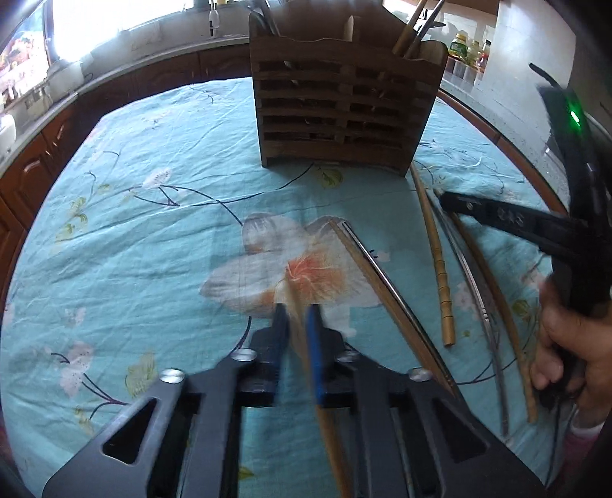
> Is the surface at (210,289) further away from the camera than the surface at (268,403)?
Yes.
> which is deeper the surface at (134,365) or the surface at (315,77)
The surface at (315,77).
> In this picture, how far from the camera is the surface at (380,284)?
0.137 metres.
